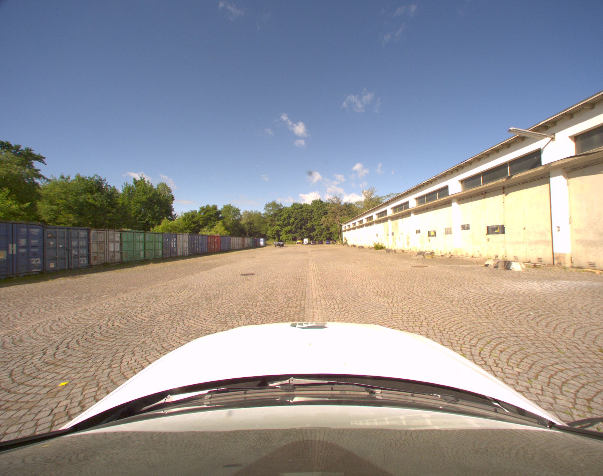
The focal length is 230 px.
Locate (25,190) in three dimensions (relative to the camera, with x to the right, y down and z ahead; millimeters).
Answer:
(-35511, -5748, 28541)

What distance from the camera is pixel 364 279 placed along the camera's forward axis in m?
8.24

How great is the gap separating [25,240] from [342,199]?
2300 inches

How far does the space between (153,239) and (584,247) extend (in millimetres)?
26682

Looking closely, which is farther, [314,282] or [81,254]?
[81,254]

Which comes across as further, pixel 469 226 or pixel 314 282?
pixel 469 226

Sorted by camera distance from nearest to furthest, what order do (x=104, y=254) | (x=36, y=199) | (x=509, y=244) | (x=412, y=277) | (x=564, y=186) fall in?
(x=412, y=277) → (x=564, y=186) → (x=509, y=244) → (x=104, y=254) → (x=36, y=199)

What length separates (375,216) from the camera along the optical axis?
106 ft

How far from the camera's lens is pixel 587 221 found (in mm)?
7842

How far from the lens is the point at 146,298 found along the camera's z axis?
6720 mm

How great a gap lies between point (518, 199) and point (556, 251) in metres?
2.78

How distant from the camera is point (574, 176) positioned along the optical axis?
8169 mm

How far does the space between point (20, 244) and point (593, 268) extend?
77.7 ft

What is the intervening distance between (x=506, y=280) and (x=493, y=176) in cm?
781

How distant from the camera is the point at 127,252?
17.3m

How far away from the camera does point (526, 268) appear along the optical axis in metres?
8.02

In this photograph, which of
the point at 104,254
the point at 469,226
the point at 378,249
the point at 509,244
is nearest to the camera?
the point at 509,244

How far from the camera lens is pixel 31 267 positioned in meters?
11.2

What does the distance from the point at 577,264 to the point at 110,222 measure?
4943cm

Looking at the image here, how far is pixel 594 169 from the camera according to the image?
7.62m

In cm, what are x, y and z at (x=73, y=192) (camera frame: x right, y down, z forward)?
(-3577, -672, 3481)

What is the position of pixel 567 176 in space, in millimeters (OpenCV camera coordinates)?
(9744, -2227, 8410)

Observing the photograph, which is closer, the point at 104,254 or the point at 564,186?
the point at 564,186
